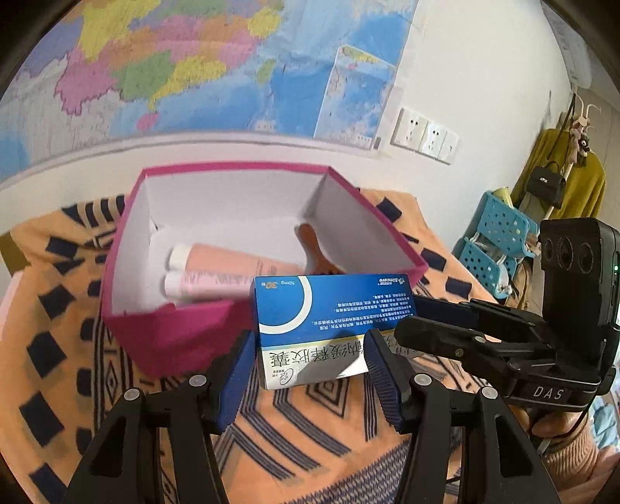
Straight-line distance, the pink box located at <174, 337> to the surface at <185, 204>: nine inches.
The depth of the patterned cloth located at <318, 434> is seven inches.
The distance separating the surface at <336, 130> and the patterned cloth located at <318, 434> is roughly eighteen inches.
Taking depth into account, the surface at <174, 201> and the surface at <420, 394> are fourteen inches apart.
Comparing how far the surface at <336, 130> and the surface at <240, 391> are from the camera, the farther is the surface at <336, 130>.
